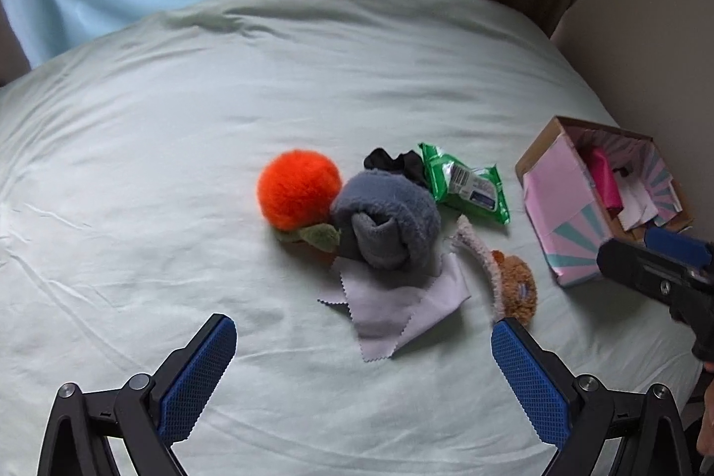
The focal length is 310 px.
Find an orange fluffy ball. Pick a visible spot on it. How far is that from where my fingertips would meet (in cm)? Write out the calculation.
Where the fingertips would meet: pixel (364, 312), depth ≈ 13.1 cm
Orange fluffy ball: pixel (298, 193), depth ≈ 23.1 cm
Ahead = object depth - fingertip depth = 23.1 - 13.1 = 10.0 cm
Right of the fingertips ≈ -5.0 cm
Down from the fingertips ≈ -6.5 cm
Distance = √(ahead² + right² + down²) = √(10.0² + (-5.0)² + (-6.5)²) = 12.9 cm
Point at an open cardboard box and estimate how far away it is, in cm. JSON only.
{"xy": [571, 221], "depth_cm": 27.3}
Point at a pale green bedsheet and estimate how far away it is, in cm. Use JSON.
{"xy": [167, 127], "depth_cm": 30.2}
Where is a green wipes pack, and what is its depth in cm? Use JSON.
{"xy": [469, 186], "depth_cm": 29.3}
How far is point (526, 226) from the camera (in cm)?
33.0
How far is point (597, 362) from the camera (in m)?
0.262
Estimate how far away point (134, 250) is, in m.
0.237
